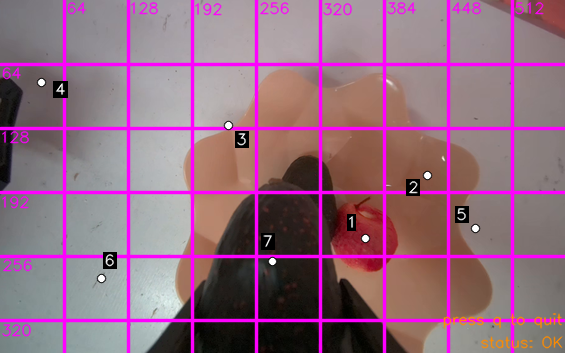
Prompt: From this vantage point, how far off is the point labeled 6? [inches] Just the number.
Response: 8.3

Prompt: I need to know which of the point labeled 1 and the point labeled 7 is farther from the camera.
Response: point labeled 1

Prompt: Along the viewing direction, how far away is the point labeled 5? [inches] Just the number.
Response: 9.3

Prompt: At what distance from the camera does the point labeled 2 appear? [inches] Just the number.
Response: 7.7

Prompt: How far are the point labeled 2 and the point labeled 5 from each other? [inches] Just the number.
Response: 4.1

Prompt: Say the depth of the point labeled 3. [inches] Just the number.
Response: 9.2

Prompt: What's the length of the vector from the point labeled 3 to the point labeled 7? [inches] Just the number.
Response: 7.8

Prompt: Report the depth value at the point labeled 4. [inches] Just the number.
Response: 9.0

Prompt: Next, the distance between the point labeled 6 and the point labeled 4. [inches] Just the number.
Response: 8.8

